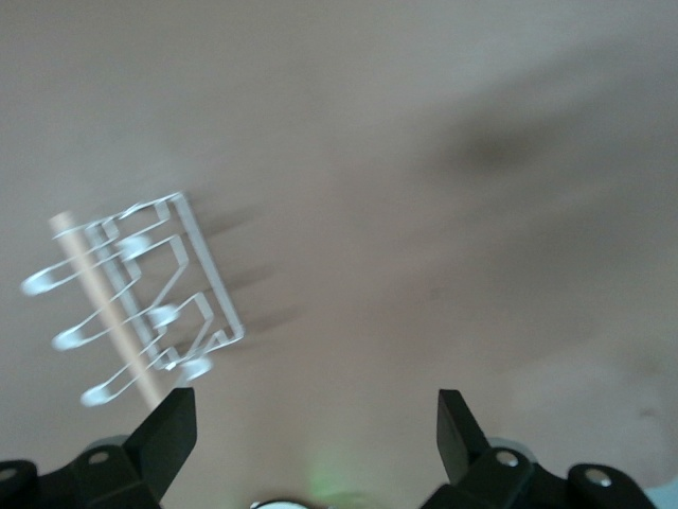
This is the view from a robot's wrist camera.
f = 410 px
Looking at this photo, what's the depth of pixel x=236, y=152? Give it in metres. Answer: 0.560m
Please estimate how far pixel x=94, y=157 lies from the rack at x=138, y=308. Give it in metres. Answer: 0.217m
What's the depth of pixel x=94, y=157 in this frame? Give it in metres. Answer: 0.547m
What's the as-the-crow-flies distance from pixel x=298, y=446 to pixel x=236, y=152? Give it in metres. Answer: 0.475m
What's the camera's distance to the rack at x=138, y=308? Give it in metres. Answer: 0.598m
need distance pixel x=15, y=143 to pixel x=46, y=296
Give it in metres. Answer: 0.211m
Using depth, how far is pixel x=376, y=256 from pixel x=313, y=450? Give it in metres. Answer: 0.343m
Which is farther from the spot the photo was taken from, pixel x=298, y=446 or pixel x=46, y=296? Answer: Pixel x=298, y=446
